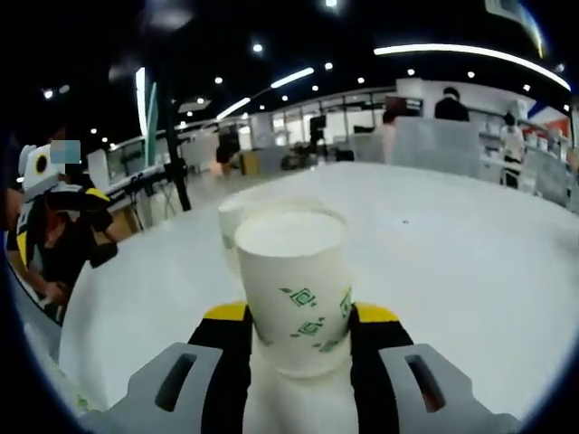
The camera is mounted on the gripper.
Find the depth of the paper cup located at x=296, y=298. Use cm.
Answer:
7.2 centimeters.
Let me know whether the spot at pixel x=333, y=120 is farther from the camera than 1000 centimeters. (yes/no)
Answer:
No.
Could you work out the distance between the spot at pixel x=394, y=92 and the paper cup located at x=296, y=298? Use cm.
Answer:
555.0 centimeters.
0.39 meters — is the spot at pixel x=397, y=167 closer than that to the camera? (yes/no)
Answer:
No.
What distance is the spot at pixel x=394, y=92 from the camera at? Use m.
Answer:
3.729 meters.
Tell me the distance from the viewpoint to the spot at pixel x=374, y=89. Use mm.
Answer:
4023 millimeters.
